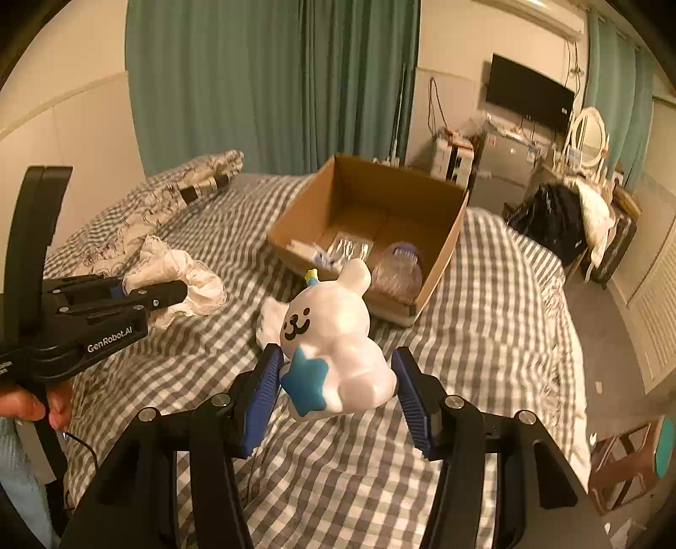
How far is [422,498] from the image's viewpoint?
150 millimetres

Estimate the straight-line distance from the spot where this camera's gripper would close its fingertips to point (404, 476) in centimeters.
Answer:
14.1

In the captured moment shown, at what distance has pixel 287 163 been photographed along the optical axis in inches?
80.02

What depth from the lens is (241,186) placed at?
670 millimetres

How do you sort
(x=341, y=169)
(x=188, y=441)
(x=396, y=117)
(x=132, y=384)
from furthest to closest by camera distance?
(x=396, y=117), (x=341, y=169), (x=132, y=384), (x=188, y=441)

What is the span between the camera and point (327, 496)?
16.1 centimetres

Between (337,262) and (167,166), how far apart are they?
43.35 inches

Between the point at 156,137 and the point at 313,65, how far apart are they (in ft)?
5.162

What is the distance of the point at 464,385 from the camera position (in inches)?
9.49

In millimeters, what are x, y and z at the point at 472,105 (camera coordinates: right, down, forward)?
(1043, -1371, 1472)

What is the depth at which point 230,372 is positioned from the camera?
260mm

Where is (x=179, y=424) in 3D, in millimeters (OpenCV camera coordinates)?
(-50, 45, 62)

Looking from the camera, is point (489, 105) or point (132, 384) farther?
point (489, 105)

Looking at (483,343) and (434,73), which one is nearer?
(483,343)

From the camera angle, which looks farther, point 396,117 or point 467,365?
point 396,117

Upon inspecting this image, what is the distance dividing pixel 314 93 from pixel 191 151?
1364mm

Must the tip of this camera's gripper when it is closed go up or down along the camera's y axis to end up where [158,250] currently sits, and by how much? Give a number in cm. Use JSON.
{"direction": "up", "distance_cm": 6.1}

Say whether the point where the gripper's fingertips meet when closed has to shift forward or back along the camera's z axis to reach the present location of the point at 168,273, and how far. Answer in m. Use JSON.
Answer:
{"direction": "forward", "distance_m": 0.032}

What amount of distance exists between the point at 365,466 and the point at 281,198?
45.1cm

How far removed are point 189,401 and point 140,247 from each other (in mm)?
435

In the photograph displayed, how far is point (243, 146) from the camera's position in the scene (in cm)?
137.3

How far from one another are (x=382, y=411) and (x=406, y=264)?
0.171 m

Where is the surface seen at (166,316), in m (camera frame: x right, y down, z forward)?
(-0.138, 0.027, 0.176)

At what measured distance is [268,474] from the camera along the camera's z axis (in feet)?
0.625

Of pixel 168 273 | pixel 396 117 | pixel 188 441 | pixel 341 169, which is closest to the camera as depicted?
pixel 188 441

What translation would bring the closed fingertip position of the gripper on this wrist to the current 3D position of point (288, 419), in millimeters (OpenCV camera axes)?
(-57, 119, 134)

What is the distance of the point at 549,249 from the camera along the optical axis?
912 millimetres
